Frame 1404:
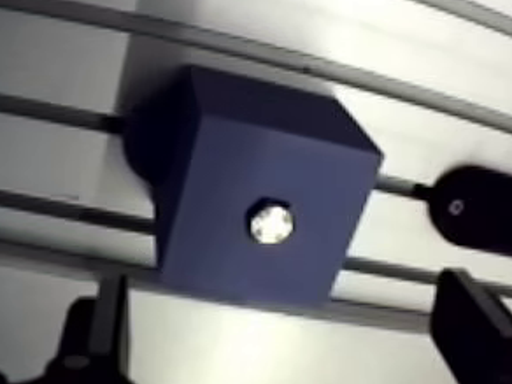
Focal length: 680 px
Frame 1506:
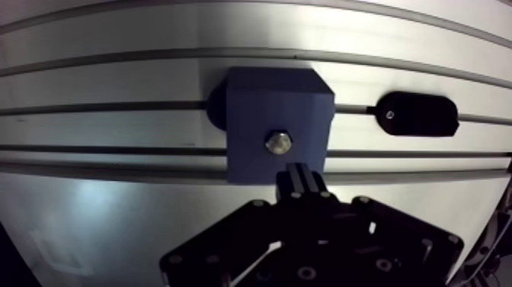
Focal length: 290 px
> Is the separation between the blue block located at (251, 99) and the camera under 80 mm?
No
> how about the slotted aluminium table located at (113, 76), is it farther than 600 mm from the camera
No
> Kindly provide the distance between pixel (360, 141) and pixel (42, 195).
Somewhere around 392 mm.
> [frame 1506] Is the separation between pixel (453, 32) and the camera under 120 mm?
No
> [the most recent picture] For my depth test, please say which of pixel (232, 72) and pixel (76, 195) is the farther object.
The farther one is pixel (76, 195).
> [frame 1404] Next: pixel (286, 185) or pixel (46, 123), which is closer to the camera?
Going with pixel (286, 185).
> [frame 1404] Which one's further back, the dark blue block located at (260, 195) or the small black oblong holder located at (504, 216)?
That would be the small black oblong holder.
